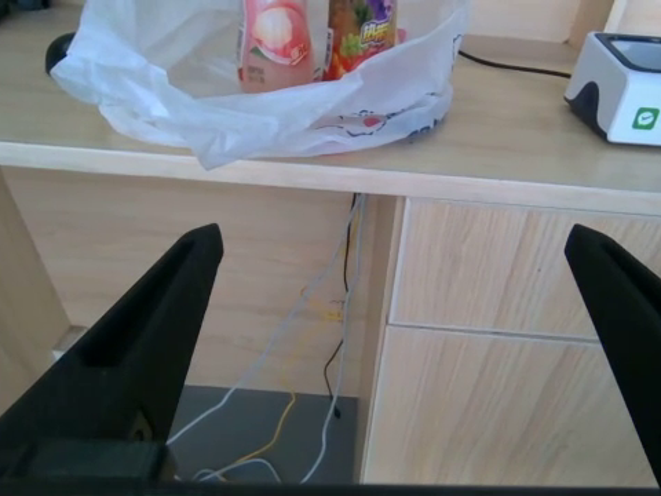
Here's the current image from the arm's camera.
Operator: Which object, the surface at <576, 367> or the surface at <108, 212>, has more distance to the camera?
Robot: surface at <108, 212>
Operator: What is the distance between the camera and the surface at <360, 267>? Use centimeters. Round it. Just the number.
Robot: 100
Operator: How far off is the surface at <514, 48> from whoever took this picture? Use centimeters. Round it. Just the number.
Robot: 61
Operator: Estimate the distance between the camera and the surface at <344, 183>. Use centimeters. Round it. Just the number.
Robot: 35
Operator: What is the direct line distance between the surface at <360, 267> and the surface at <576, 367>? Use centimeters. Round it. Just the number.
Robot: 57
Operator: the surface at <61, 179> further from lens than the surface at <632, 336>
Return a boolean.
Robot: True
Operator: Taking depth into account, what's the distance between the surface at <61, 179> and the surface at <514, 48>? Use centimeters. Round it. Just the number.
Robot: 90
